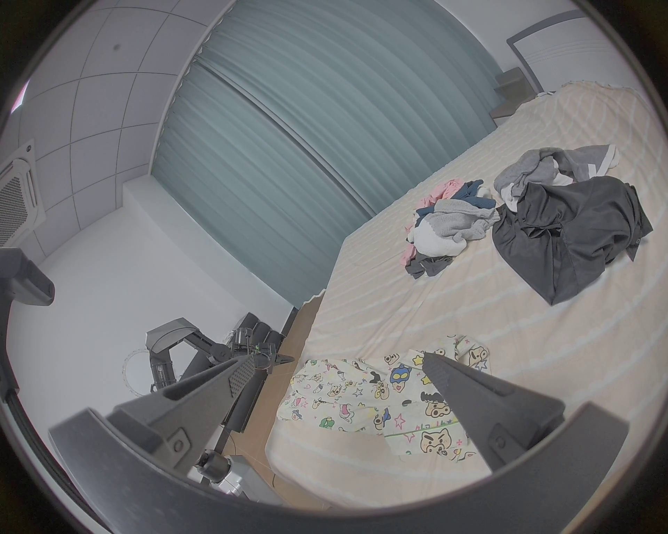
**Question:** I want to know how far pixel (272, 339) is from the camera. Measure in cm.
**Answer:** ~204 centimetres

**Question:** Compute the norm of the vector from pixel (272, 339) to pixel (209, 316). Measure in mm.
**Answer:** ~785 millimetres

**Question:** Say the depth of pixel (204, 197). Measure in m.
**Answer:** ~1.73 metres

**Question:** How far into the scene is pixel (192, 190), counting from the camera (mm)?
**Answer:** ~1690 millimetres

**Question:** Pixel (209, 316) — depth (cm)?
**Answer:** ~169 centimetres

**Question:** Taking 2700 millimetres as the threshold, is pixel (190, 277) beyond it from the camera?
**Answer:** nope

